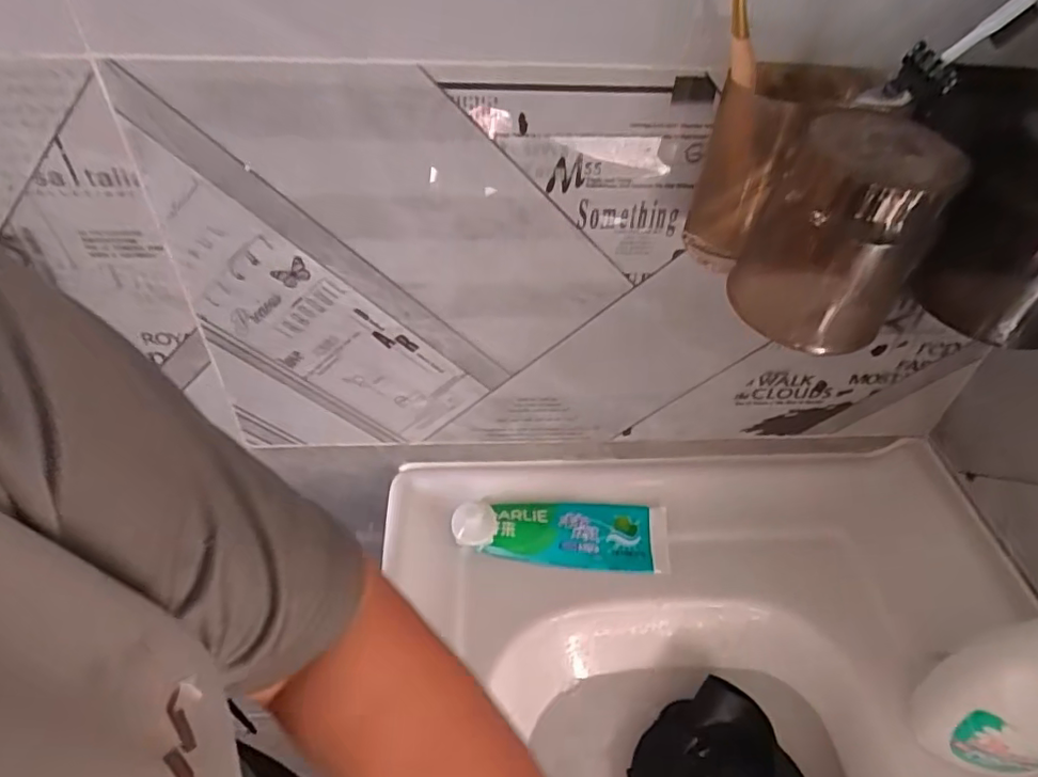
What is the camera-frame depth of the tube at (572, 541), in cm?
51.9
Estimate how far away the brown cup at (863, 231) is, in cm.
31.1
